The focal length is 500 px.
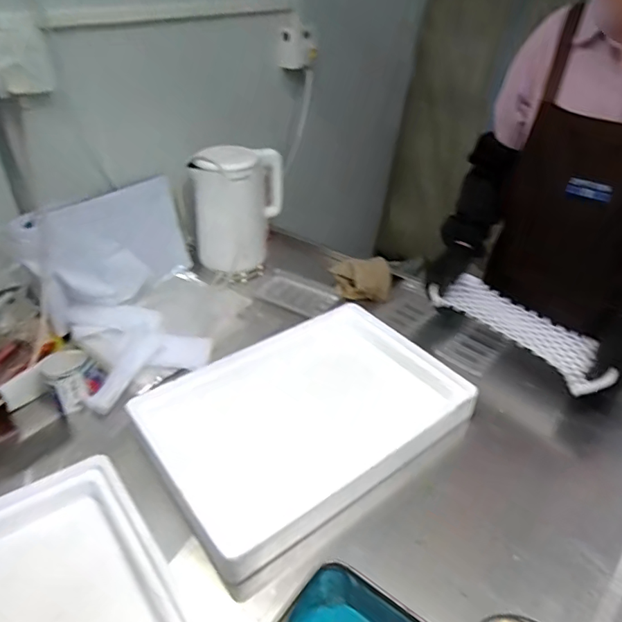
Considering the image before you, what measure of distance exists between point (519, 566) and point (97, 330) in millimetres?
747

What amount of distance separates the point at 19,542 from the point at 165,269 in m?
0.59

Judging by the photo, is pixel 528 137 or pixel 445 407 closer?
pixel 445 407

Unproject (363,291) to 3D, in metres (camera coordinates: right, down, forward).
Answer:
(0.108, -0.039, 1.021)

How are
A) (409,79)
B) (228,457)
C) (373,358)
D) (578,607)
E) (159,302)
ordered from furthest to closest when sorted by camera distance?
(409,79) → (159,302) → (373,358) → (228,457) → (578,607)

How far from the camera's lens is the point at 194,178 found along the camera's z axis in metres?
1.01

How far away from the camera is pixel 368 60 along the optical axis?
149.6cm

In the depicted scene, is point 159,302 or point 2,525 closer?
point 2,525

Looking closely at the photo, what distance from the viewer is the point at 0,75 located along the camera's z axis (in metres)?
0.71

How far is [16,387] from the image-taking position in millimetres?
752

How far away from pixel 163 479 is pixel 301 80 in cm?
97.4

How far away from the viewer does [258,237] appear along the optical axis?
113.2 cm

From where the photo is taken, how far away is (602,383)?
29.07 inches

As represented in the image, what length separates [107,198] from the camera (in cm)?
88.0

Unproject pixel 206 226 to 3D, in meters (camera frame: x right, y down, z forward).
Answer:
(-0.221, -0.179, 1.063)

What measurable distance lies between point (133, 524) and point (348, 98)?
1.35m

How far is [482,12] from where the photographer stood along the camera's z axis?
1.50 meters

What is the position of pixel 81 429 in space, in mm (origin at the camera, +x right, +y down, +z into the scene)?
(-350, 181, 763)

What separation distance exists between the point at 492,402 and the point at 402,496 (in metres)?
0.21

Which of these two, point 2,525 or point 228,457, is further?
point 228,457

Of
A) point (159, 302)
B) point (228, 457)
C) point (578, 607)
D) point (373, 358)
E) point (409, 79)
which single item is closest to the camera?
point (578, 607)

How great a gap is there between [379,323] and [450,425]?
0.23m

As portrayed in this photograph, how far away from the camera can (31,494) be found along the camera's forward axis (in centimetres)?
59.5
